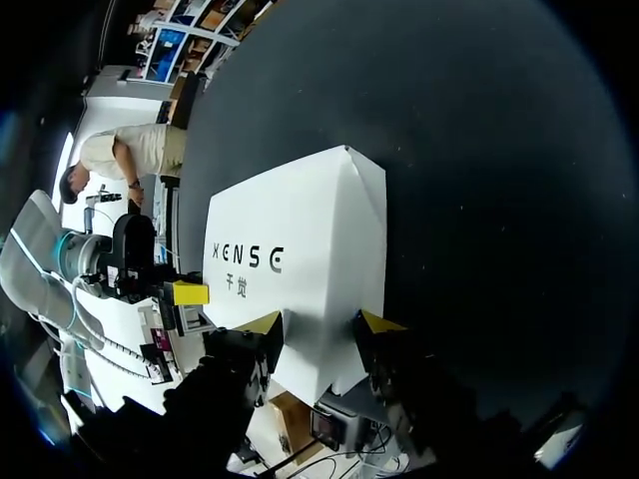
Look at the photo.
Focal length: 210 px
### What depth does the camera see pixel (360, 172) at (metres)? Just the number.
0.104

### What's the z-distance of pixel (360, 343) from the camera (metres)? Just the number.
0.094

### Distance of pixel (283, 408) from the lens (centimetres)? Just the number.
80.7

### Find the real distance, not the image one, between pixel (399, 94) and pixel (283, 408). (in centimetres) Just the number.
121.3

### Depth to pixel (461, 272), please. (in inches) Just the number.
3.7

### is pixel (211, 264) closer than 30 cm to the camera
yes

